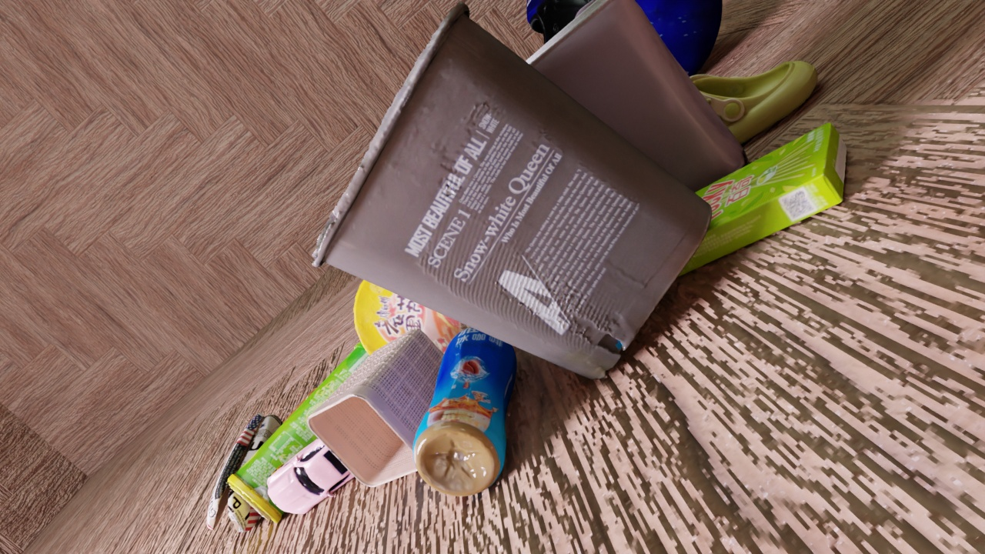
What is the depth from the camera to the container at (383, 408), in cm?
65.2
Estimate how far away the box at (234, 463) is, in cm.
84.6
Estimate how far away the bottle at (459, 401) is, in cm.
57.7
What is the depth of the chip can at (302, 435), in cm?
79.6
